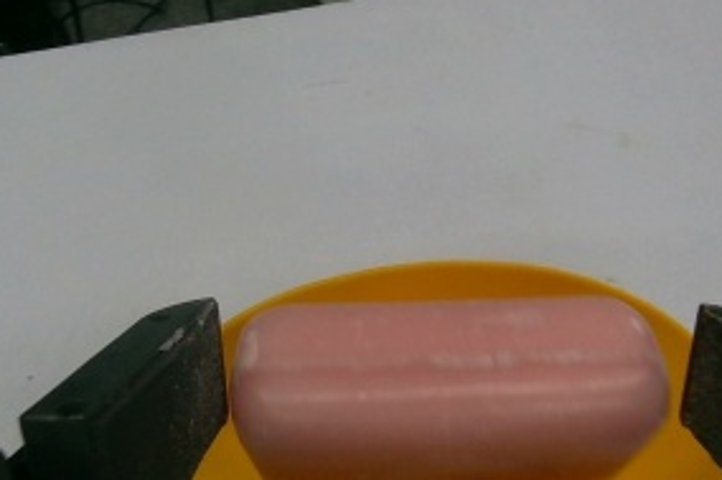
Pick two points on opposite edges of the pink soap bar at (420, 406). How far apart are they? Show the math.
True size: about 6.8 cm
Edge pixels: (232, 412), (667, 399)
Size in pixels = sqrt((667 - 232)^2 + (412 - 399)^2) = 435 px
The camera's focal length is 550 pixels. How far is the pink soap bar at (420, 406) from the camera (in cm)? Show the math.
Depth = focal length * true size / size in pixels = 550 * 6.8 / 435 = 8.6 cm
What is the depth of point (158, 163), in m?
0.219
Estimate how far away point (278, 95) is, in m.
0.239
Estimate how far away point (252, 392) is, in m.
0.082
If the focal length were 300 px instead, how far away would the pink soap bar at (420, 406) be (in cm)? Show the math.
Depth = focal length * true size / size in pixels = 300 * 6.8 / 435 = 4.7 cm
